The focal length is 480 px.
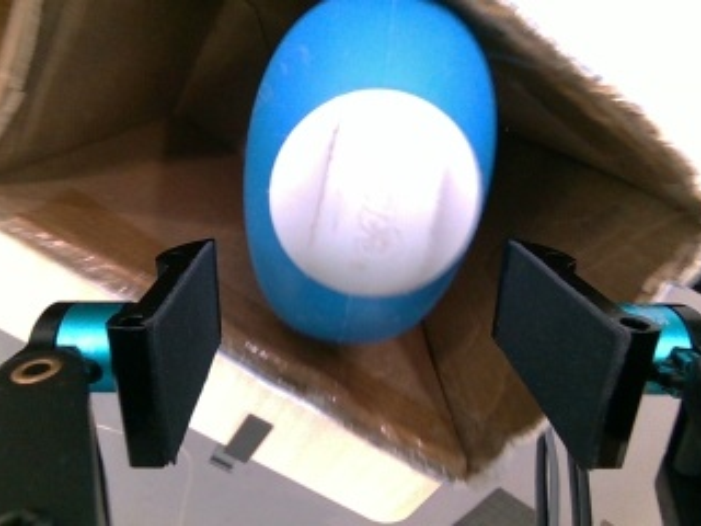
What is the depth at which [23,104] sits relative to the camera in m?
0.101

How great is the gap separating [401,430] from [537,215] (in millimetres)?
88

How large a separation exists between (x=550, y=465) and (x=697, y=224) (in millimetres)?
273

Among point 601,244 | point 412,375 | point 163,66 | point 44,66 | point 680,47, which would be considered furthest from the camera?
point 680,47

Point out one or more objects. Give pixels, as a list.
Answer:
- blue bottle (369,174)

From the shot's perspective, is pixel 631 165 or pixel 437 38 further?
pixel 631 165

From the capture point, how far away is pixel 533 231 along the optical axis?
170mm

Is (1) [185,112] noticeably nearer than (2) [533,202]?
No

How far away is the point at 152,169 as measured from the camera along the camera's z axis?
0.572 feet

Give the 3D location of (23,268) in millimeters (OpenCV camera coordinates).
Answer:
(-224, 4, 309)

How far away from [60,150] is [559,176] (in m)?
0.161

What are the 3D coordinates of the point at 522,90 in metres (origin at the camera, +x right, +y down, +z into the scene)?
(0.044, -0.044, 0.125)

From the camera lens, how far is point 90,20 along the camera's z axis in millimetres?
114

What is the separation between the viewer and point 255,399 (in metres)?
0.351

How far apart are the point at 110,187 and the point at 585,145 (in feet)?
0.460

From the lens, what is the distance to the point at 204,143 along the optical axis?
23.9cm

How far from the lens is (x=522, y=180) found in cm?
18.6

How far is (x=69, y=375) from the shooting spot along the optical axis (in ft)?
0.209
